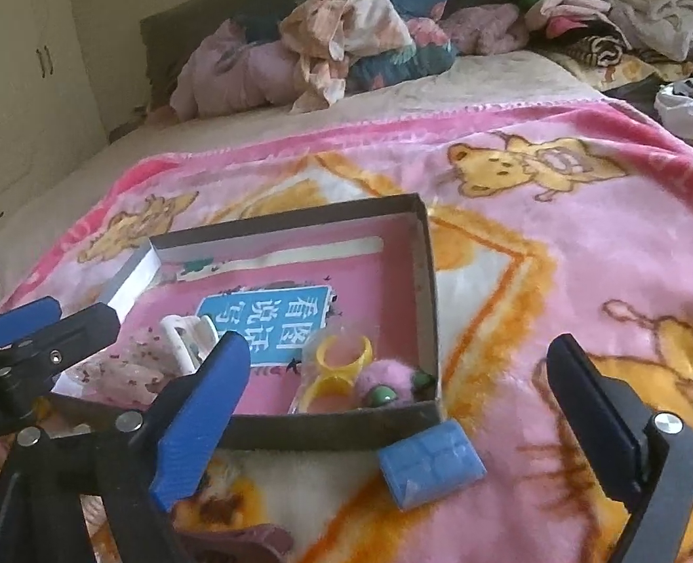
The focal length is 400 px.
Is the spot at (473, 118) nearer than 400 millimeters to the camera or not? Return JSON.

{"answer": false}

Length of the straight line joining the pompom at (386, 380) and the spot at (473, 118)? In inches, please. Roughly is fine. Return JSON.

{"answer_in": 22}

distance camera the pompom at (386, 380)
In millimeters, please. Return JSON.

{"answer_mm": 195}

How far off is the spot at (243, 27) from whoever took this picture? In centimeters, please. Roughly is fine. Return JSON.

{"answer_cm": 165}

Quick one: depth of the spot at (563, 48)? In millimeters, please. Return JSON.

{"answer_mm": 1153}

